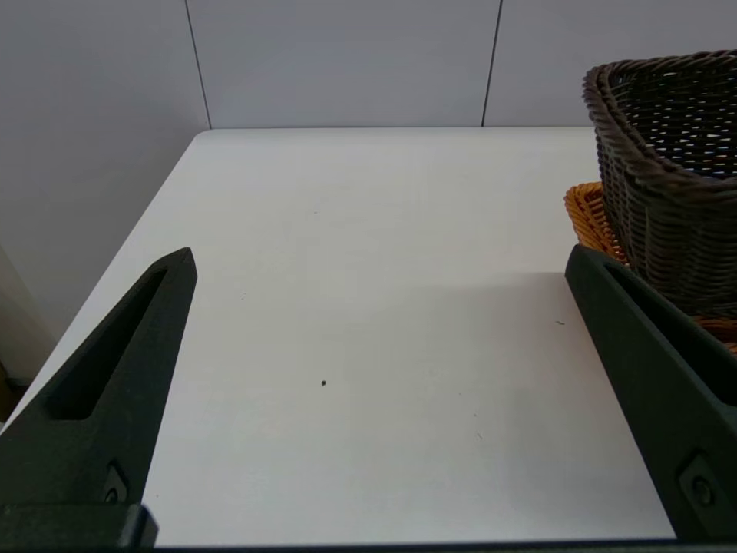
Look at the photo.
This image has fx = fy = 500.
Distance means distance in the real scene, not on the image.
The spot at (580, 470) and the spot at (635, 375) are 25.2 cm apart.
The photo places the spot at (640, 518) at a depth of 28.9 cm.
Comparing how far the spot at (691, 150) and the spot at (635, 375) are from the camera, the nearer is the spot at (635, 375).
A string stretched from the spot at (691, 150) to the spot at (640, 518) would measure 26.0 cm.
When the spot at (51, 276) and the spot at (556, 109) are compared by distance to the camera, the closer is the spot at (556, 109).
